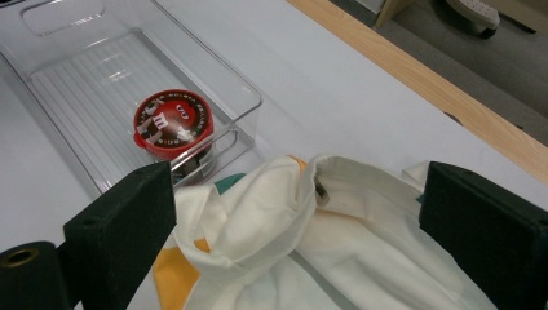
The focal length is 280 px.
For horizontal centring in the image, the round red candy tin seen at (173, 119) has to move to the right.
Moving the bag seen at (309, 240) over to the round red candy tin seen at (173, 119) requires a horizontal shift in the frame to the left.
The way the bag seen at (309, 240) must go, vertically in the frame, to land at the round red candy tin seen at (173, 119) is up.
